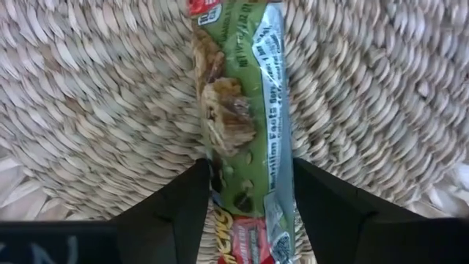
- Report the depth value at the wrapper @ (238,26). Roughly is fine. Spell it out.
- eight centimetres
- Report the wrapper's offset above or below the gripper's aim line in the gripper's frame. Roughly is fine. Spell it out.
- six centimetres up
